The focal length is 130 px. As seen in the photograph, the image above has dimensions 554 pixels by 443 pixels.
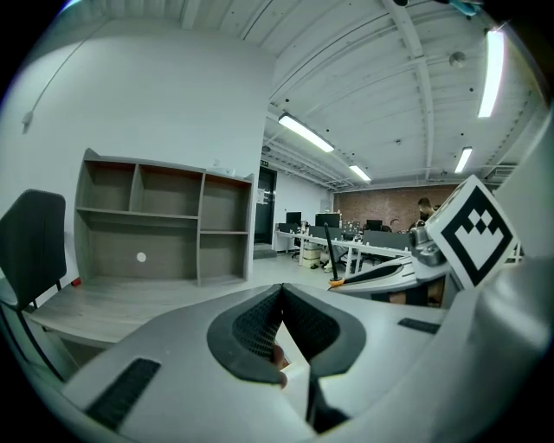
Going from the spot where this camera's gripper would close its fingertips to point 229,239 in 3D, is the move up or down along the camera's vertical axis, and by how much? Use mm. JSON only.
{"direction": "down", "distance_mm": 52}

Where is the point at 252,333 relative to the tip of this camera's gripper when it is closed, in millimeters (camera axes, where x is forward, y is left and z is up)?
(-46, 24, -14)

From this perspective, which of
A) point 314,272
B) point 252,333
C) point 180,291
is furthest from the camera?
point 314,272

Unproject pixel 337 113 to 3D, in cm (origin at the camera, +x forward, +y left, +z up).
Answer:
(168.0, -96.0, 176.9)

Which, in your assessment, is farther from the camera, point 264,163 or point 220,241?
point 264,163

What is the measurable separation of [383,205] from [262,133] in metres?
4.836

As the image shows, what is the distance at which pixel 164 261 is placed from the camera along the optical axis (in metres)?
0.542

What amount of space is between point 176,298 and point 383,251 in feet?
7.667

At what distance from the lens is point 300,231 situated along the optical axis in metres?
3.235

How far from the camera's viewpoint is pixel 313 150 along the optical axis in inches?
113.34

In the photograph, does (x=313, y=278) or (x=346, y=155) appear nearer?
(x=313, y=278)

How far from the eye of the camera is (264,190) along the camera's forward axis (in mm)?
3873

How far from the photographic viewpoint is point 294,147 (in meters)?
2.802

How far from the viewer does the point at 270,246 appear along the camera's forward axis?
12.946 ft

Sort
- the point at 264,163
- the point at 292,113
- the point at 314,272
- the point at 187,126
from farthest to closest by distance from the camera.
the point at 264,163 → the point at 314,272 → the point at 292,113 → the point at 187,126

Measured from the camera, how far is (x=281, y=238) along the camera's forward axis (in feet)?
13.221

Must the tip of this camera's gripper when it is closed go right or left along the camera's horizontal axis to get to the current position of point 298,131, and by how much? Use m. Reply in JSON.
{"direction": "right", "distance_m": 0.290}

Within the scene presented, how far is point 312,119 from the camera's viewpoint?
1933 millimetres

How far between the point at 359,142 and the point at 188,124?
307.1 centimetres

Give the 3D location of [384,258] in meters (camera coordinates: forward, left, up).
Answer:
(2.345, -2.318, -0.804)

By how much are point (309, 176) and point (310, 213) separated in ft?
4.234

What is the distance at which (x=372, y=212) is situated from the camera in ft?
13.541

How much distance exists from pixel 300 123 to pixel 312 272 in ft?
8.908

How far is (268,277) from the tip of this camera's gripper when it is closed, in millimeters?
2394

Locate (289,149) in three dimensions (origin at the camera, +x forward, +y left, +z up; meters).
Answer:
(2.738, -0.251, 1.641)

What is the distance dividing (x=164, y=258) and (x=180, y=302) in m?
0.282

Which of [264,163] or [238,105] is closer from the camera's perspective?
[238,105]
